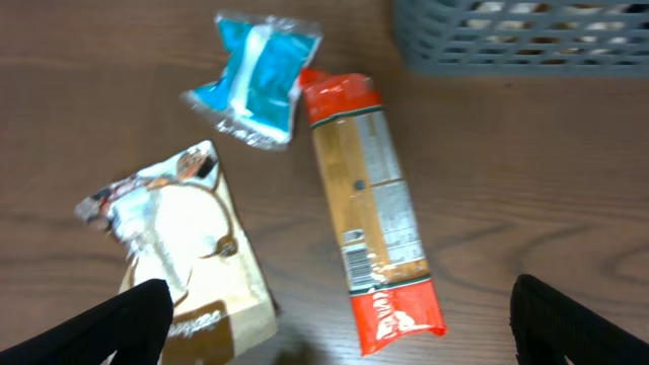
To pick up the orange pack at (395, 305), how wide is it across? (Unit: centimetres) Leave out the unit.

8.0

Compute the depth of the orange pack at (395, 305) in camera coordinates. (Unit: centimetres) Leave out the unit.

31.4

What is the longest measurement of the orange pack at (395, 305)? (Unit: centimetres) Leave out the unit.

26.8

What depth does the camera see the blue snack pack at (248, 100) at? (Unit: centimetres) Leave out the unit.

33.0

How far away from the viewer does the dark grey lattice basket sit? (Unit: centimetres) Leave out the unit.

29.4

